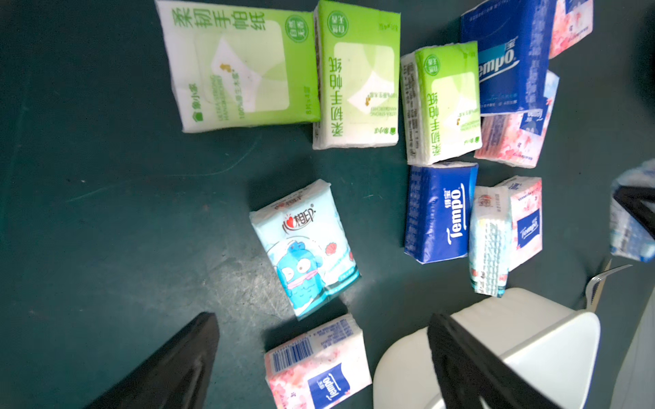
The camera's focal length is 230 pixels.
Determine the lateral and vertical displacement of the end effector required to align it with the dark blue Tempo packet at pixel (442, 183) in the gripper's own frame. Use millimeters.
right 87 millimeters, up 21 millimeters
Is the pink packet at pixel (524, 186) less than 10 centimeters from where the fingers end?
no
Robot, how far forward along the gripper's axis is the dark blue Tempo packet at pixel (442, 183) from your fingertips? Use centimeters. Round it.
around 9 centimeters
